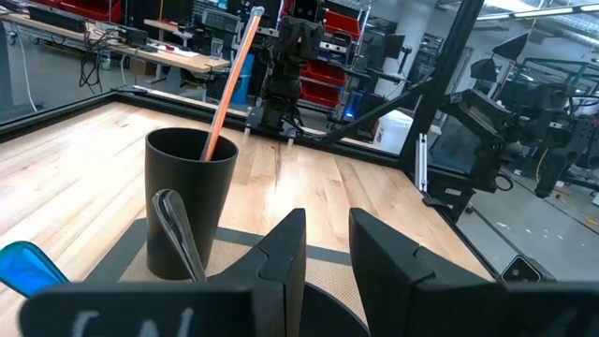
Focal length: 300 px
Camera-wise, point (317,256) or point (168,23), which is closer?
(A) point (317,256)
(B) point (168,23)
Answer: (A) point (317,256)
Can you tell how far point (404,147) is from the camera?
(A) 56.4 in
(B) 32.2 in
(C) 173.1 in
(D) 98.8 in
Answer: (B) 32.2 in
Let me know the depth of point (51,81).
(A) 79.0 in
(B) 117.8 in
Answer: (B) 117.8 in
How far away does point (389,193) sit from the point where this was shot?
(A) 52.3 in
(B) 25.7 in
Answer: (B) 25.7 in
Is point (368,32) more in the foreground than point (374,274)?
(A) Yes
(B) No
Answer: (B) No
